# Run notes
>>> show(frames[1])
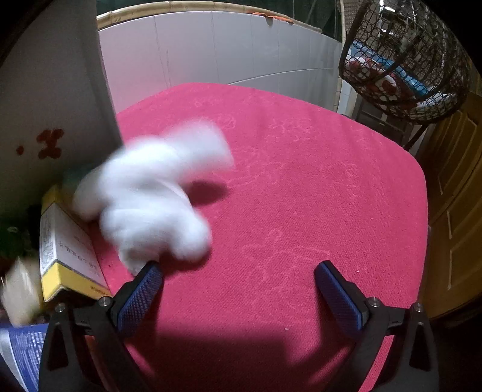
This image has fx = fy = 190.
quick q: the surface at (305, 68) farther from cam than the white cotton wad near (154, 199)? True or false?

true

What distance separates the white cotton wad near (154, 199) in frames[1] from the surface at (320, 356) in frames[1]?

~0.14 metres

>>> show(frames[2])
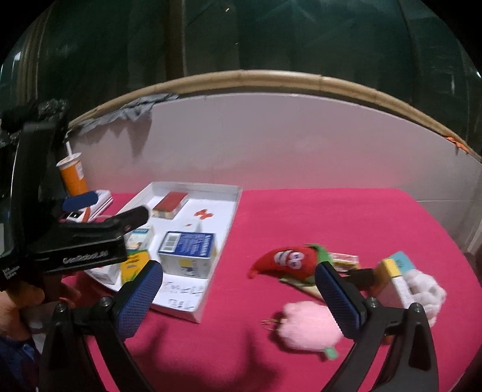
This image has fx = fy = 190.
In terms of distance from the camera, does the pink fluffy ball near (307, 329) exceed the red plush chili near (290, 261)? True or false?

false

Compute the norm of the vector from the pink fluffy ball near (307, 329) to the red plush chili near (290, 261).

~0.10 metres

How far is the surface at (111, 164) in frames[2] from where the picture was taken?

~0.46 metres

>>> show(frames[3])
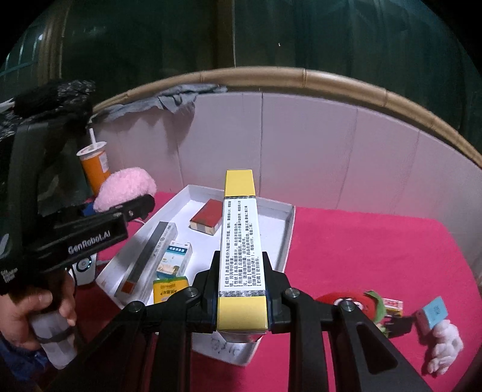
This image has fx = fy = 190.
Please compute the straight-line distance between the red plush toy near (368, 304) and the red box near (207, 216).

~0.31 metres

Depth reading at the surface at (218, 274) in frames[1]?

~0.12 metres

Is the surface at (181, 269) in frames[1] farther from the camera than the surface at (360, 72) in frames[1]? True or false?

false

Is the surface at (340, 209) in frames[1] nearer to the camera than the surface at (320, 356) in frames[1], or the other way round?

the surface at (320, 356) in frames[1]

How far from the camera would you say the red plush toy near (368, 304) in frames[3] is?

~0.17 metres

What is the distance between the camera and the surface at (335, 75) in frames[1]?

~1.17 metres

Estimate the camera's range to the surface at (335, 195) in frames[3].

~0.39 metres

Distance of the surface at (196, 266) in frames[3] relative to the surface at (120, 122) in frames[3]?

~0.42 metres

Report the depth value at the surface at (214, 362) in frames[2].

~0.16 metres

